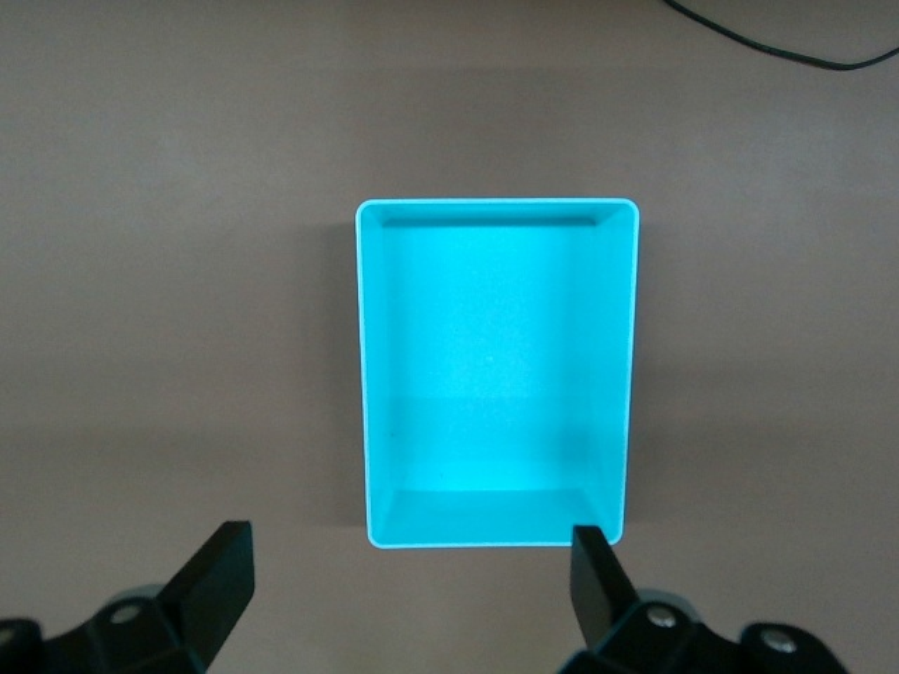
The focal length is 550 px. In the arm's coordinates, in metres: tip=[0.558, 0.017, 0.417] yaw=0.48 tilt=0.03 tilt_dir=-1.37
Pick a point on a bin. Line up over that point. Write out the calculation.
Bin: at (495, 239)
Where the gripper would land: (441, 340)
Offset right in the picture ≈ 0.055 m
Offset up in the picture ≈ 0.103 m
Picture right, in the arm's axes = (cos(yaw), sin(yaw)) = (cos(0.48), sin(0.48)) = (0.887, 0.462)
Picture up, in the arm's axes = (-sin(yaw), cos(yaw)) = (-0.462, 0.887)
Move = offset right × picture right + offset up × picture up = 0.055 × (0.887, 0.462) + 0.103 × (-0.462, 0.887) = (0.001, 0.117) m
Goal = tip + move = (0.558, 0.017) + (0.001, 0.117) = (0.559, 0.134) m
Distance to move = √(0.001² + 0.117²) = 0.117 m
Lined up before moving (within 0.02 m)? 0.117 ≥ 0.02, so no
